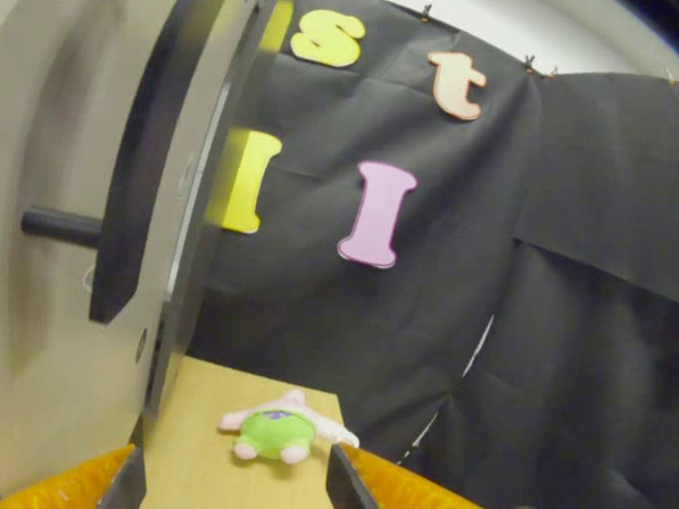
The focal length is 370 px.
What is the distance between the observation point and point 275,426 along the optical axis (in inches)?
20.73

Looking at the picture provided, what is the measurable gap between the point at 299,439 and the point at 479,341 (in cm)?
62.2

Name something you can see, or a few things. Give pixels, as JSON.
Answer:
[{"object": "door", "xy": [16, 236]}]

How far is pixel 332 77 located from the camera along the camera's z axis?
0.833m

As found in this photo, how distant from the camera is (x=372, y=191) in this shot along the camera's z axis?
86.6cm

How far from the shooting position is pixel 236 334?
0.863m

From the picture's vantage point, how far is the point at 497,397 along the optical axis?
81.8cm

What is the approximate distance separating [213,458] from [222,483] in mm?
61

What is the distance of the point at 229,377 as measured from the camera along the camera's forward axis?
741 mm

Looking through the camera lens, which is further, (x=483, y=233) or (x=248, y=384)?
(x=483, y=233)

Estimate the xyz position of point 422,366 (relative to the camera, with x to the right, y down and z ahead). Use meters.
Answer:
(0.239, 0.327, 0.931)

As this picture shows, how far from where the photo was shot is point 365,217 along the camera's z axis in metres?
0.871

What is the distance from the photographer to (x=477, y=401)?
2.846 feet

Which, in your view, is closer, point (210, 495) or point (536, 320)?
point (210, 495)

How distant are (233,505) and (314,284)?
582 millimetres

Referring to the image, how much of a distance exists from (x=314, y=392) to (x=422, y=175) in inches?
25.76

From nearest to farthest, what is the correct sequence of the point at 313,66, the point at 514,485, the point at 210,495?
the point at 210,495, the point at 514,485, the point at 313,66

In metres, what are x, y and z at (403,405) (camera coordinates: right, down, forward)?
(0.204, 0.465, 0.945)
